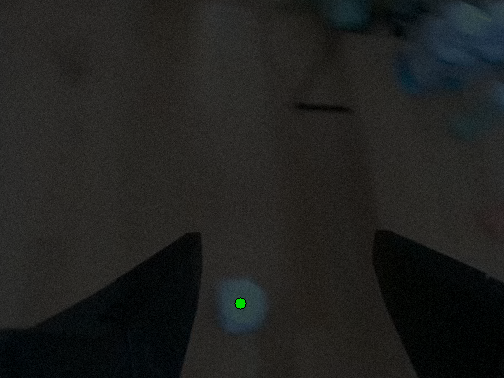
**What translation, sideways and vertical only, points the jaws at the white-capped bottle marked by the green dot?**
25 mm to the left; 160 mm down

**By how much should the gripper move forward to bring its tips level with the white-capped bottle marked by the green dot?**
approx. 171 mm

